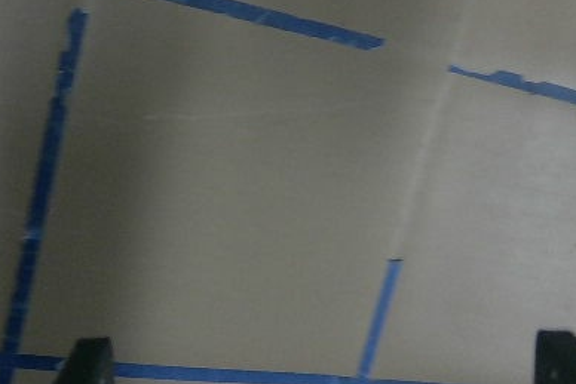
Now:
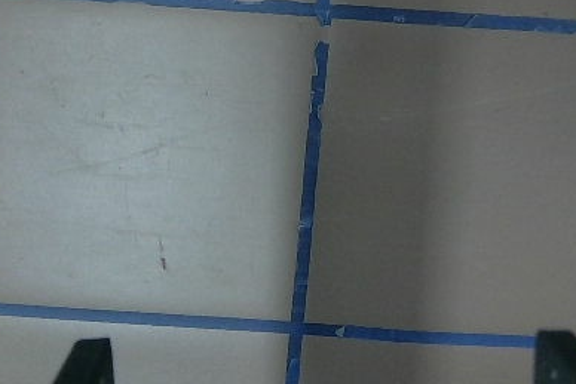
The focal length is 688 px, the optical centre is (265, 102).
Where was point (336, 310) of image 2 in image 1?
[59, 340]
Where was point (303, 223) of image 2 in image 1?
[29, 233]
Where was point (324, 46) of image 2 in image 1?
[81, 16]
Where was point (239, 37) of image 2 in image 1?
out of view
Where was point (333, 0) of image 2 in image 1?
out of view
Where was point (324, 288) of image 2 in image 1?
[44, 313]
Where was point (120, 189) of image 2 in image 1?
out of view
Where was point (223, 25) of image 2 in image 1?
out of view
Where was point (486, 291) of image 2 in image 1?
[236, 322]
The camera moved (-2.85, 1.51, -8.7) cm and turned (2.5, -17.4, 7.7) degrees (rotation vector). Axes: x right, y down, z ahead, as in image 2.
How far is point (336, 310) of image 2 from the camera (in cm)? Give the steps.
In image 1: (59, 340)
Lens distortion: small
Corrected for the turn = (59, 340) rotated by (-2.5, 17.4, -7.7) degrees = (306, 376)
Parallax in y = 376 - 310 = 66 px
Pixels from centre = 376 - 102 = 274 px
Depth = (focal length * move down - pixels from centre * move ahead) / parallax = (688 * 1.51 - 274 * (-8.7)) / 66 = (1038.88 - (-2383.8)) / 66 = 3422.68 / 66 = 51.9 cm
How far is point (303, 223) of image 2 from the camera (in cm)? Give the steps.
In image 1: (29, 233)
Lens distortion: small
Corrected for the turn = (29, 233) rotated by (-2.5, 17.4, -7.7) degrees = (265, 273)
Parallax in y = 273 - 223 = 50 px
Pixels from centre = 273 - 102 = 171 px
Depth = (focal length * move down - pixels from centre * move ahead) / parallax = (688 * 1.51 - 171 * (-8.7)) / 50 = (1038.88 - (-1487.7)) / 50 = 2526.58 / 50 = 50.5 cm
